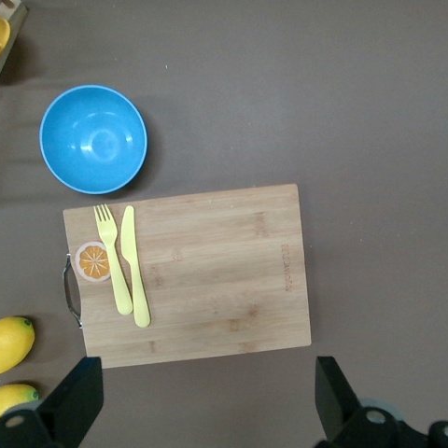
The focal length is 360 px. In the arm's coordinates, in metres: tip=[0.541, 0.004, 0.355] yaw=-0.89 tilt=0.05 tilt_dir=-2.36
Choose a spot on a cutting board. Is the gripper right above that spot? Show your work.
Cutting board: pixel (222, 252)
Where the gripper would land: (224, 238)
Offset right in the image ≈ -0.003 m
Offset up in the image ≈ -0.021 m
Image right, in the arm's axes = (cos(yaw), sin(yaw)) = (cos(-0.89), sin(-0.89)) = (0.629, -0.777)
Image up, in the arm's axes = (-sin(yaw), cos(yaw)) = (0.777, 0.629)
Move = offset right × image right + offset up × image up = -0.003 × (0.629, -0.777) + (-0.021) × (0.777, 0.629) = (-0.018, -0.011) m
Goal = tip + move = (0.541, 0.004) + (-0.018, -0.011) = (0.523, -0.007) m
Distance to move = √((-0.018)² + (-0.011)²) = 0.021 m
Lined up (within 0.02 m)? 0.021 ≥ 0.02, so no
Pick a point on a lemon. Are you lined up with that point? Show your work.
Lemon: pixel (4, 343)
Where the gripper would land: (224, 238)
Offset right in the image ≈ -0.297 m
Offset up in the image ≈ -0.129 m
Image right, in the arm's axes = (cos(yaw), sin(yaw)) = (cos(-0.89), sin(-0.89)) = (0.629, -0.777)
Image up, in the arm's axes = (-sin(yaw), cos(yaw)) = (0.777, 0.629)
Move = offset right × image right + offset up × image up = -0.297 × (0.629, -0.777) + (-0.129) × (0.777, 0.629) = (-0.287, 0.150) m
Goal = tip + move = (0.541, 0.004) + (-0.287, 0.150) = (0.254, 0.154) m
Distance to move = √((-0.287)² + 0.150²) = 0.324 m
Lined up (within 0.02 m)? 0.324 ≥ 0.02, so no
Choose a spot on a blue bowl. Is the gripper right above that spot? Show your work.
Blue bowl: pixel (93, 133)
Where the gripper would land: (224, 238)
Offset right in the image ≈ -0.173 m
Offset up in the image ≈ 0.148 m
Image right, in the arm's axes = (cos(yaw), sin(yaw)) = (cos(-0.89), sin(-0.89)) = (0.629, -0.777)
Image up, in the arm's axes = (-sin(yaw), cos(yaw)) = (0.777, 0.629)
Move = offset right × image right + offset up × image up = -0.173 × (0.629, -0.777) + 0.148 × (0.777, 0.629) = (0.006, 0.228) m
Goal = tip + move = (0.541, 0.004) + (0.006, 0.228) = (0.547, 0.232) m
Distance to move = √(0.006² + 0.228²) = 0.228 m
Lined up (within 0.02 m)? 0.228 ≥ 0.02, so no
